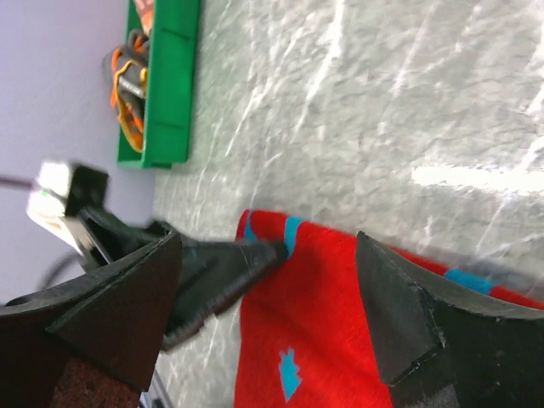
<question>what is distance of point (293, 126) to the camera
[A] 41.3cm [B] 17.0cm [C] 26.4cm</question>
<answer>[C]</answer>
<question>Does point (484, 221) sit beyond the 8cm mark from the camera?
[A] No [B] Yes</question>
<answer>[B]</answer>
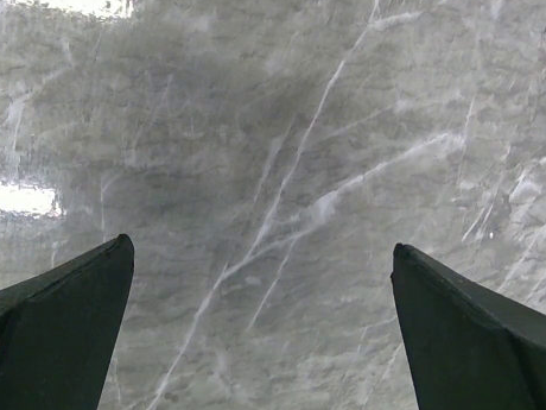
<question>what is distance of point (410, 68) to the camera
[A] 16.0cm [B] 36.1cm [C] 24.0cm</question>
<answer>[C]</answer>
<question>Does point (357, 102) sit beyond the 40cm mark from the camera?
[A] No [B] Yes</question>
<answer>[A]</answer>
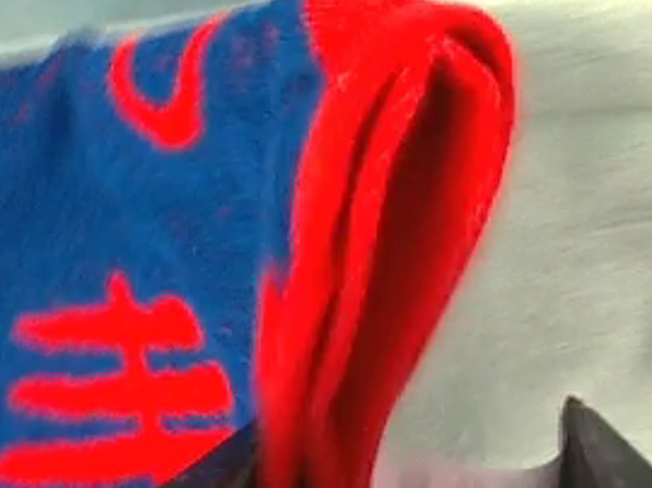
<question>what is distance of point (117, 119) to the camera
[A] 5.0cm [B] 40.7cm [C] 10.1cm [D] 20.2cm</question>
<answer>[D]</answer>
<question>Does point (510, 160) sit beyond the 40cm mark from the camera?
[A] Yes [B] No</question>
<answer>[B]</answer>
